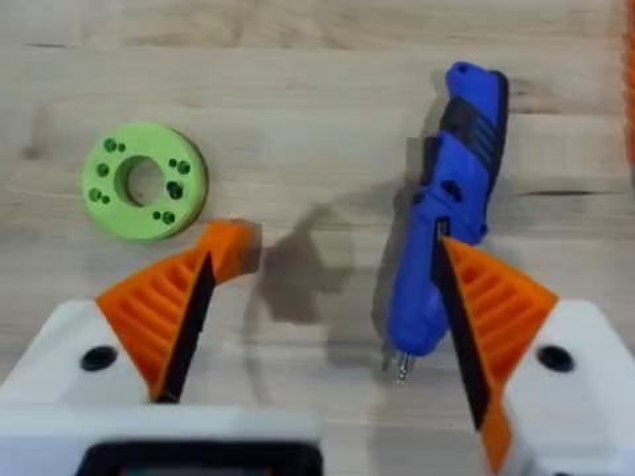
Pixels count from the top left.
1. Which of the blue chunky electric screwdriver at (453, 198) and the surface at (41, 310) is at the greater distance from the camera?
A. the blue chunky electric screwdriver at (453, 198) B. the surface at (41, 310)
B. the surface at (41, 310)
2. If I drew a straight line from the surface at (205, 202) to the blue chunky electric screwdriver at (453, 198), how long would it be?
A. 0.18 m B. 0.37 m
A. 0.18 m
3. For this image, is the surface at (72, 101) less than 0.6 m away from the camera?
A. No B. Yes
B. Yes
